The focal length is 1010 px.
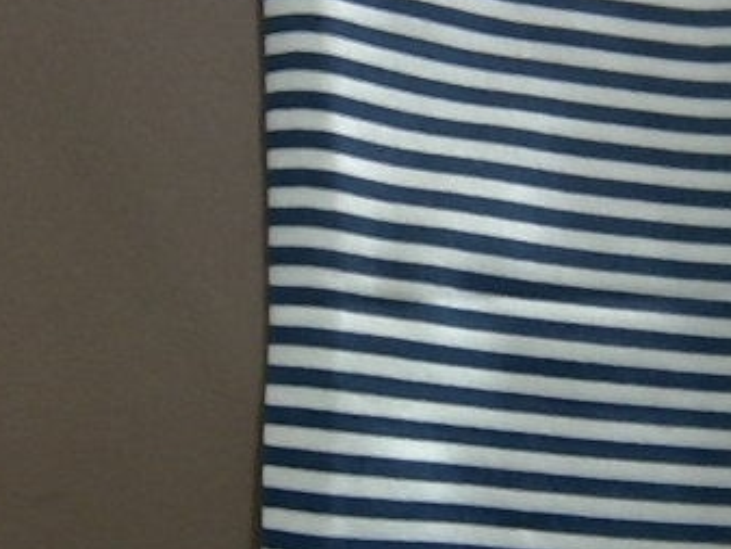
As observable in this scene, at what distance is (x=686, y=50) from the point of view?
18.4 cm

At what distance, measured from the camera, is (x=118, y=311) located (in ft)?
0.519

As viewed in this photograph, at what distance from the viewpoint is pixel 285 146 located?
166 millimetres

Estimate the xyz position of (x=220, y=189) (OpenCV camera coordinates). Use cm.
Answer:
(-2.4, -1.4, 16.4)

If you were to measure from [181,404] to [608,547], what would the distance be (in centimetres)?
7.3

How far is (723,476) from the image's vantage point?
175 millimetres

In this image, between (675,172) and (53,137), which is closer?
(53,137)

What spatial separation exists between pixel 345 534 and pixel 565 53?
0.090 m

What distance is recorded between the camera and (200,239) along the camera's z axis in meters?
0.162

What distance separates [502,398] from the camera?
0.169 meters

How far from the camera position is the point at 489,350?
0.170m

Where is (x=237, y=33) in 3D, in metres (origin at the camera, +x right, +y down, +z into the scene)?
(-0.021, -0.040, 0.167)

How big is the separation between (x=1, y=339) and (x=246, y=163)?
0.049 meters

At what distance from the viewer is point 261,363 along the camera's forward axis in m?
0.163

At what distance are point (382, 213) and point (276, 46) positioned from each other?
33 millimetres

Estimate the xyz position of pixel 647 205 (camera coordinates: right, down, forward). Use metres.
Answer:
(0.048, -0.012, 0.179)

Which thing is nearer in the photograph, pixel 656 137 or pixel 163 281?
pixel 163 281

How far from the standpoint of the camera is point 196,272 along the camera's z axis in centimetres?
16.1

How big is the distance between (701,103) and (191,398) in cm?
10.2

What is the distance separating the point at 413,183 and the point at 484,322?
2.6 centimetres
